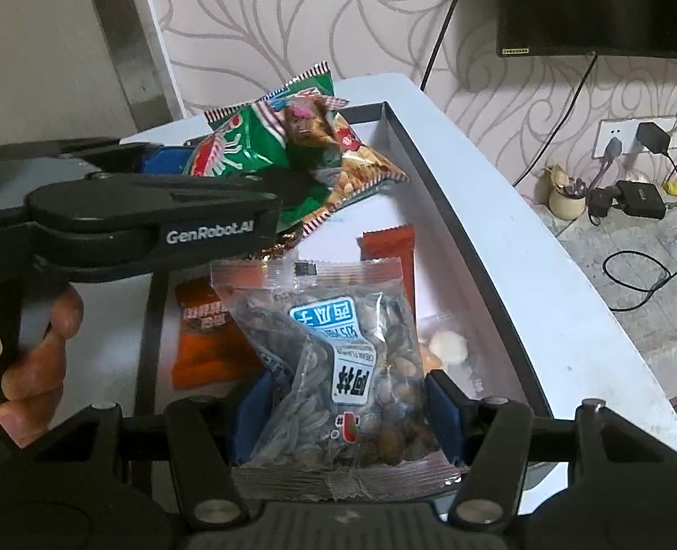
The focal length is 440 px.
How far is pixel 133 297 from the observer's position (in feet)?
0.929

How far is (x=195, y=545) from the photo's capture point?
48mm

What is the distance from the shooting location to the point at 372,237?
274 millimetres

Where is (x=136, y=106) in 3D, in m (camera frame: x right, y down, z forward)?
(-0.265, -0.220, 0.509)

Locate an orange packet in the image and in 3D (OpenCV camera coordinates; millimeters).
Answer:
(205,337), at (-70, 32, 224)

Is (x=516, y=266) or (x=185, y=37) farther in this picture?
(x=185, y=37)

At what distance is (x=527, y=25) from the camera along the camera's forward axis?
1.629 ft

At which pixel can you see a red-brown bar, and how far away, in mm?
(389, 244), 270 mm

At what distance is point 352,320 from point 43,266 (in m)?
0.091

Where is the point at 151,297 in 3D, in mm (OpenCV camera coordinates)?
(-102, 12, 227)

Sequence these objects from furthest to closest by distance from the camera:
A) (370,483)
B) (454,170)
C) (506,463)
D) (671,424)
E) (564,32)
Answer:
(564,32), (454,170), (671,424), (370,483), (506,463)

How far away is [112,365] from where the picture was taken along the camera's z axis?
0.245 m

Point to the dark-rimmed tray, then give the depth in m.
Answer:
[455, 251], 0.241 m

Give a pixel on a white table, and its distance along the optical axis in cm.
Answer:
(547, 271), 25.5 cm

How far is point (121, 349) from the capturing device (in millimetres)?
253

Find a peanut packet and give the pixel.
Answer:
(363, 167)

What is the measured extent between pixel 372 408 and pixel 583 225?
32.78 inches

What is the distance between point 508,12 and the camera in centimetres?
48.1

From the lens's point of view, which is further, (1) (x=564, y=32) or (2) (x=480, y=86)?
(2) (x=480, y=86)

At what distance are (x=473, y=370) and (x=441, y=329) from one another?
30mm

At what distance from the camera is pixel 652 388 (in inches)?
7.44

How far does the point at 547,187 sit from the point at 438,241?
665 mm
